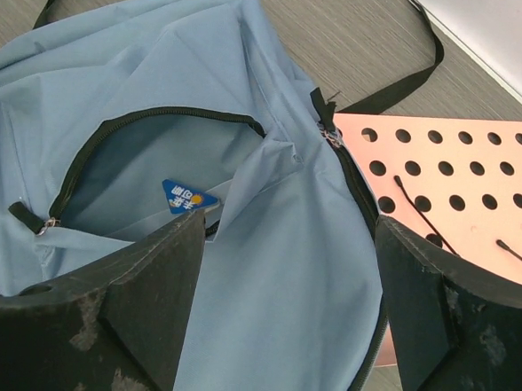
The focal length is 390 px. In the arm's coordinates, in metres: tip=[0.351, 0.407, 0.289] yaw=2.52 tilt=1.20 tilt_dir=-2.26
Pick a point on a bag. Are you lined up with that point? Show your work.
Bag: at (145, 111)
Spot straight below the gripper: (255, 262)
Offset right in the picture ≈ -0.081 m
Offset up in the picture ≈ 0.091 m
Picture right, in the arm's axes = (cos(yaw), sin(yaw)) = (cos(2.52), sin(2.52)) = (-0.813, 0.582)
Picture up, in the arm's axes = (-sin(yaw), cos(yaw)) = (-0.582, -0.813)
Move = offset right × picture right + offset up × picture up = -0.081 × (-0.813, 0.582) + 0.091 × (-0.582, -0.813) = (0.013, -0.121) m
New position = tip + move = (0.351, 0.407) + (0.013, -0.121) = (0.364, 0.286) m
Distance to move = √(0.013² + (-0.121)²) = 0.122 m
Lined up (within 0.02 m)? 0.122 ≥ 0.02, so no
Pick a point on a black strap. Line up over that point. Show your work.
Black strap: at (372, 106)
Spot straight below the gripper: (255, 262)
Offset right in the picture ≈ 0.144 m
Offset up in the picture ≈ 0.202 m
Picture right, in the arm's axes = (cos(yaw), sin(yaw)) = (cos(2.52), sin(2.52)) = (-0.813, 0.582)
Picture up, in the arm's axes = (-sin(yaw), cos(yaw)) = (-0.582, -0.813)
Move = offset right × picture right + offset up × picture up = 0.144 × (-0.813, 0.582) + 0.202 × (-0.582, -0.813) = (-0.235, -0.080) m
New position = tip + move = (0.351, 0.407) + (-0.235, -0.080) = (0.116, 0.327) m
Distance to move = √((-0.235)² + (-0.080)²) = 0.248 m
Already lined up (within 0.02 m)? 0.248 ≥ 0.02, so no
